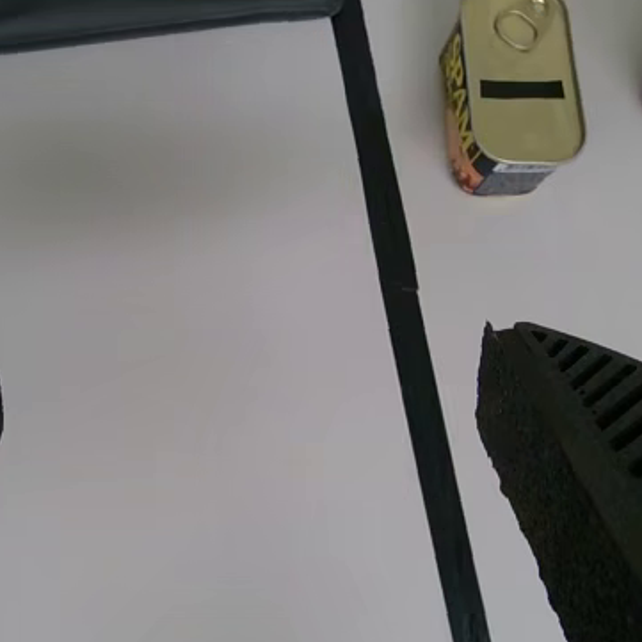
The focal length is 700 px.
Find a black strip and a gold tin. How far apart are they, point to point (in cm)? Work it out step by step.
Black strip: pixel (365, 105), depth ≈ 38.8 cm
Gold tin: pixel (514, 118), depth ≈ 33.8 cm
Difference across the image ≈ 7.0 cm
Depth difference = 38.8 - 33.8 = 5.0 cm
Total distance = √(difference across the image² + depth difference²) = √(7.0² + 5.0²) = 8.6 cm
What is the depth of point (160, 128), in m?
0.38
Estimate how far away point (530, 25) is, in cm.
35.0
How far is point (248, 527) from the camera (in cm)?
33.3
